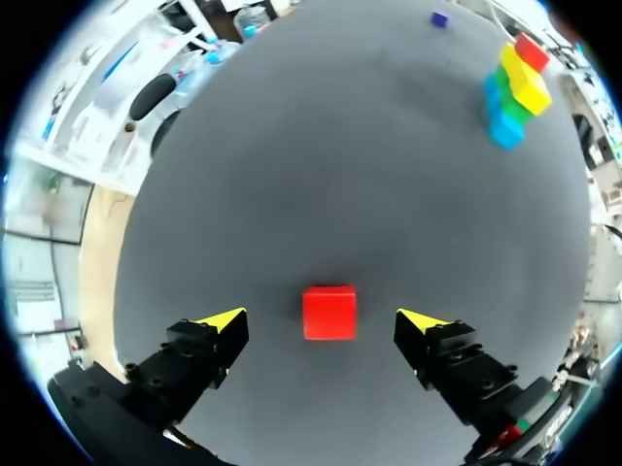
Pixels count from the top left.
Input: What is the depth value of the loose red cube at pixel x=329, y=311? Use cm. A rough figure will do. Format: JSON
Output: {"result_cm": 11}
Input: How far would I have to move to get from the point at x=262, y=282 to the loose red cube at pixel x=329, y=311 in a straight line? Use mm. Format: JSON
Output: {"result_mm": 63}
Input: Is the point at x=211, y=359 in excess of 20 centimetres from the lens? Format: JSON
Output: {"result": false}
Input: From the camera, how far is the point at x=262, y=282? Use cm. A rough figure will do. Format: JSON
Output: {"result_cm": 15}
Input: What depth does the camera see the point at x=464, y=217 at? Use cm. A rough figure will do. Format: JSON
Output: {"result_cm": 14}
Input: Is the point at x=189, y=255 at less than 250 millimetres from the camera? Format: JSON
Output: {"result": true}
